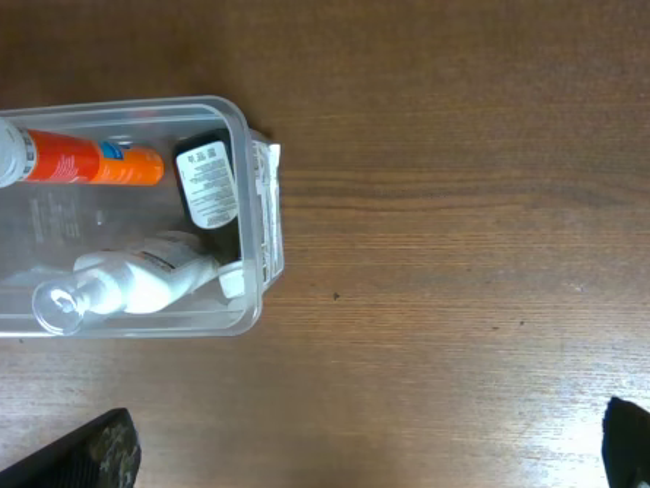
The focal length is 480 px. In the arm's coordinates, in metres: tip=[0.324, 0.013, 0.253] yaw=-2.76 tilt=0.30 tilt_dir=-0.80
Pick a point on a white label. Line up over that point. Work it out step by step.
White label: at (205, 184)
Spot straight below the gripper: (393, 255)
Error right in the picture ≈ -0.124 m
Error up in the picture ≈ 0.051 m
Picture right, in the arm's axes = (cos(yaw), sin(yaw)) = (cos(-2.76), sin(-2.76)) = (-0.928, -0.372)
Picture up, in the arm's axes = (-sin(yaw), cos(yaw)) = (0.372, -0.928)
Move = error right × picture right + error up × picture up = -0.124 × (-0.928, -0.372) + 0.051 × (0.372, -0.928) = (0.134, -0.001) m
New position = tip + move = (0.324, 0.013) + (0.134, -0.001) = (0.458, 0.012) m
Length of the move = √(0.134² + (-0.001)²) = 0.134 m
Lined up before moving (within 0.02 m)? 0.134 ≥ 0.02, so no
